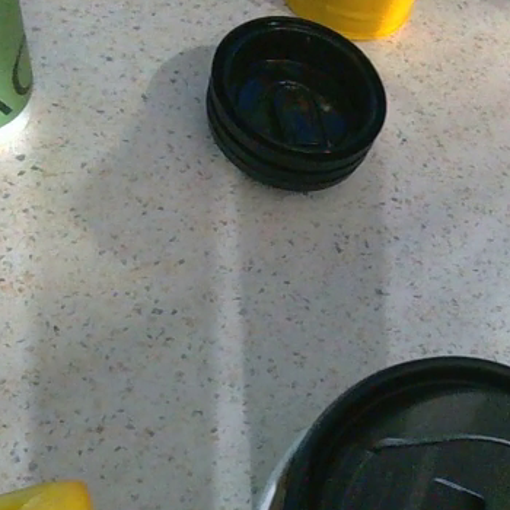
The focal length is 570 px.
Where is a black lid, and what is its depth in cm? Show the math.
Pixel: (296, 95)
Edges: (209, 89), (383, 118)
Apparent span = √((383 − 209)² + (118 − 89)²) = 176 px
True span ≈ 8.7 cm
Distance = focal length × true span ÷ apparent span = 570 × 8.7 ÷ 176 = 28.2 cm
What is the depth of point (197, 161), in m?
0.30
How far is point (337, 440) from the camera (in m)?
0.13
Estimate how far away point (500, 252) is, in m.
0.32
